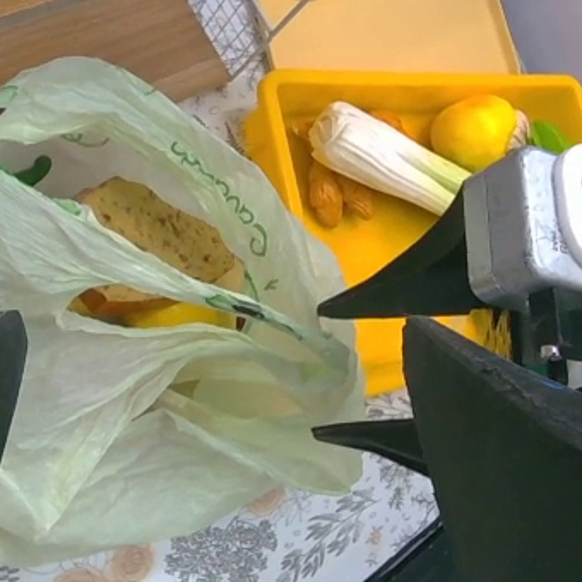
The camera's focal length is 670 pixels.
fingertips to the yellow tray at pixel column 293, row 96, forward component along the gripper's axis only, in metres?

0.343

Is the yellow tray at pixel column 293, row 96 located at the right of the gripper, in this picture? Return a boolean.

True

